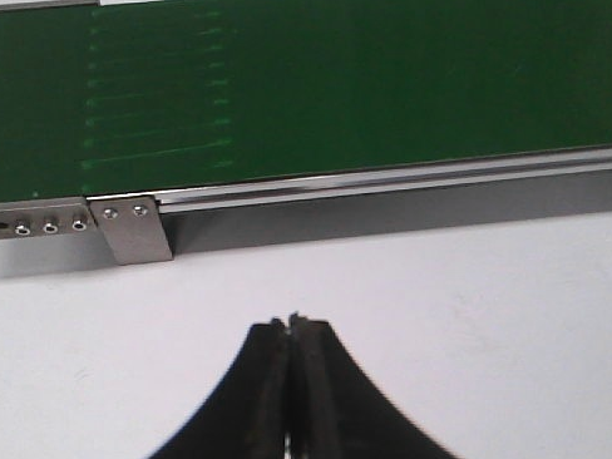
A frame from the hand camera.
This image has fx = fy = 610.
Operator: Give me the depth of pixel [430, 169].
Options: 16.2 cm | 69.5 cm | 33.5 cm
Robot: 33.5 cm
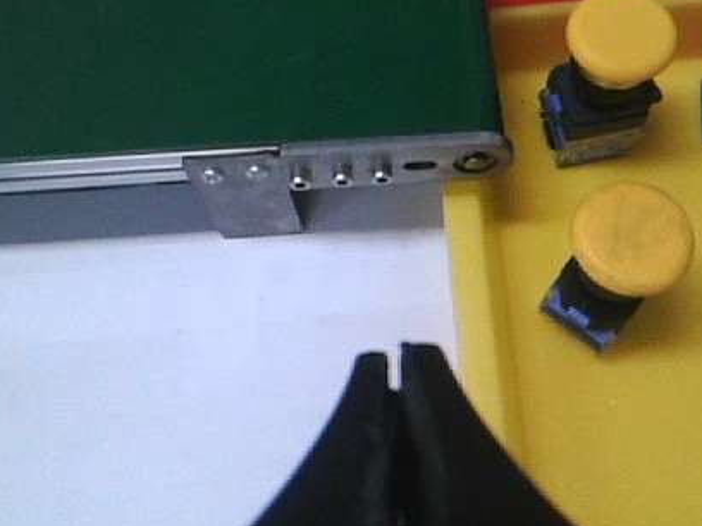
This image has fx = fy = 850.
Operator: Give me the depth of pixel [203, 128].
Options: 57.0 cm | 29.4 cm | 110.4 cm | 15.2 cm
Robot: 29.4 cm
